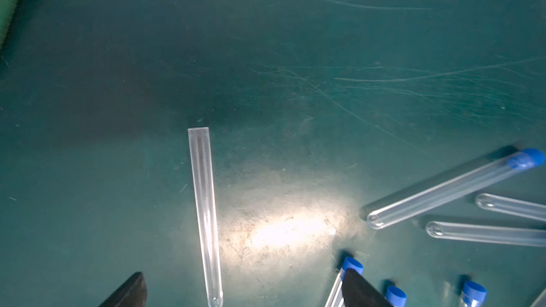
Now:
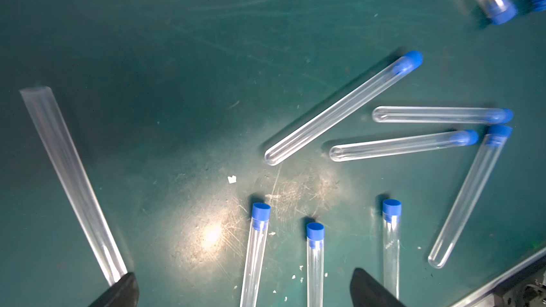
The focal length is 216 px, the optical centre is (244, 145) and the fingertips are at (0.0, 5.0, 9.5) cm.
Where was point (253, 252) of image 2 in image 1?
[332, 300]
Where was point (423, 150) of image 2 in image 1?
[518, 244]
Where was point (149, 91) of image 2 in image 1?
[284, 142]
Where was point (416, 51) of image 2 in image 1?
[537, 150]
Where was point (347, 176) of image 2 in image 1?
[435, 250]
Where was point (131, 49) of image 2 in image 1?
[279, 104]
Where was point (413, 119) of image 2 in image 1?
[516, 212]
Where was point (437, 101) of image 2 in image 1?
[542, 198]
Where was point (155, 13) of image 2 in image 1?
[307, 77]
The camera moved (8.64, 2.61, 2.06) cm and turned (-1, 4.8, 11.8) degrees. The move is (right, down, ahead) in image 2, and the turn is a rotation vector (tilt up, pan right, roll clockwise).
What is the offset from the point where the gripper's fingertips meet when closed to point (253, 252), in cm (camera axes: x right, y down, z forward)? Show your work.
Same point in image 1: (332, 300)
Lens distortion: small
With the camera's turn undone = (332, 300) rotated by (1, -4.8, -11.8) degrees = (339, 271)
Shift in x = 339 - 253 = 86 px
Pixels from centre = 339 - 244 = 95 px
Depth = (focal length * move right - pixels from centre * move ahead) / shift = (216 * 8.64 - 95 * 2.06) / 86 = (1866.24 - 195.7) / 86 = 1670.54 / 86 = 19.4 cm
Right of the camera: about 0.8 cm
Down from the camera: about 9.0 cm
Offset = (right, down, depth) - fingertips = (0.8, 9.0, 19.4) - (0.0, 5.0, 9.5) = (0.8, 4.0, 9.9) cm
Between the fingers? no
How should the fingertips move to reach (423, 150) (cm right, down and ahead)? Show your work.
Same point in image 1: (518, 244)
Lens distortion: small
With the camera's turn undone = (518, 244) rotated by (1, -4.8, -11.8) degrees = (486, 180)
Shift in x = 486 - 423 = 63 px
Pixels from centre = 486 - 244 = 242 px
Depth = (focal length * move right - pixels from centre * move ahead) / shift = (216 * 8.64 - 242 * 2.06) / 63 = (1866.24 - 498.52) / 63 = 1367.72 / 63 = 21.7 cm
Right of the camera = (x - centre x) * depth / focal length = (423 - 244) * 21.7 / 216 = 18.0 cm
Down from the camera = (y - centre y) * depth / focal length = (150 - 145) * 21.7 / 216 = 0.5 cm
Offset = (right, down, depth) - fingertips = (18.0, 0.5, 21.7) - (0.0, 5.0, 9.5) = (18.0, -4.5, 12.2) cm
Between the fingers? no
